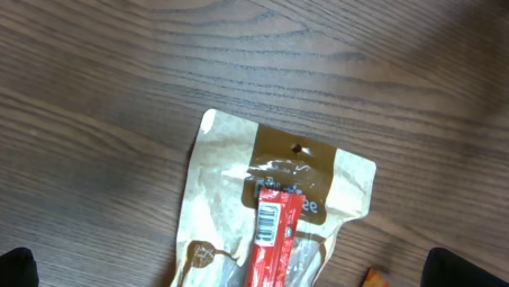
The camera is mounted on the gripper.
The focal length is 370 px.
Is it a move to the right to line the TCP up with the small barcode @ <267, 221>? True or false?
true
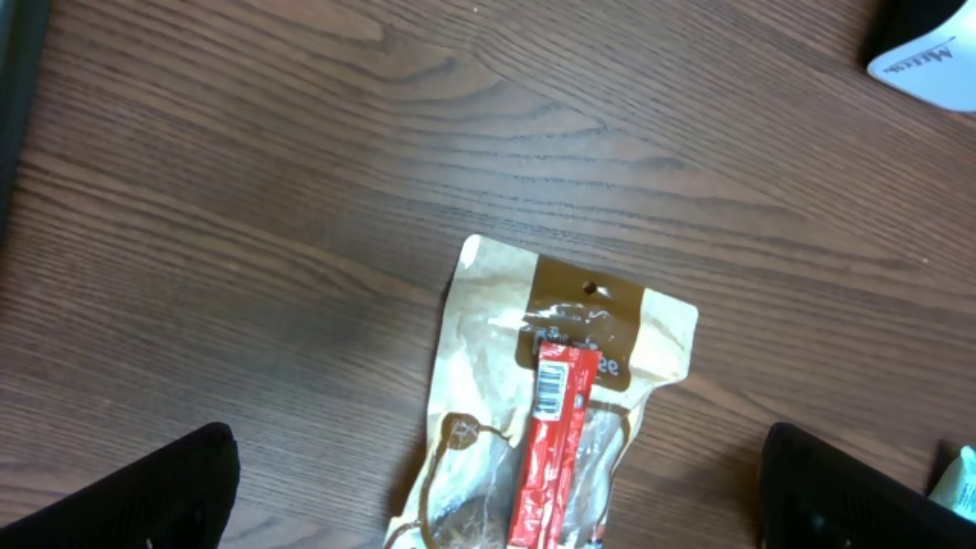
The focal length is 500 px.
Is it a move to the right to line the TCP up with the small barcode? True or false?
true
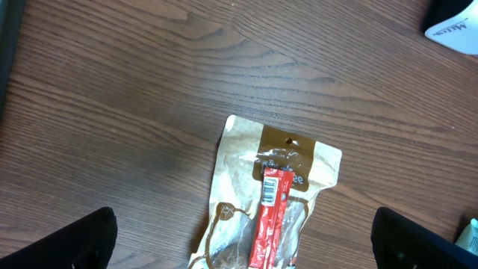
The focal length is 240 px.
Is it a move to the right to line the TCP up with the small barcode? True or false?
true
